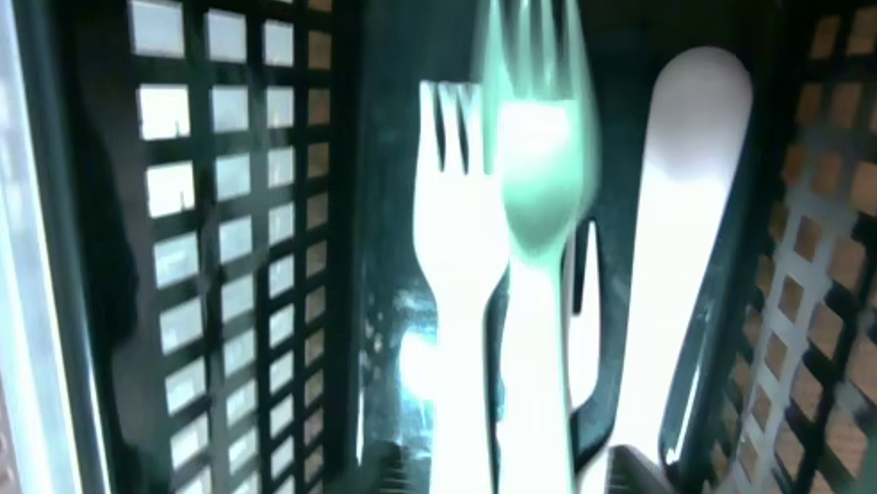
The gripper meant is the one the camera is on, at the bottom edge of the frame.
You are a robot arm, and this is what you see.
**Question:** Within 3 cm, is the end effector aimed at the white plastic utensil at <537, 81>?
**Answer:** No

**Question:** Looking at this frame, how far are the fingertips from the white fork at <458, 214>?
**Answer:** 7.6 cm

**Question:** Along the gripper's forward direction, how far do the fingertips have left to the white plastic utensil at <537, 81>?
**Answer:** 7.6 cm

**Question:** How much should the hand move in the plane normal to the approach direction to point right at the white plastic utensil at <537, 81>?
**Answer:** Right 0.8 cm; up 5.6 cm

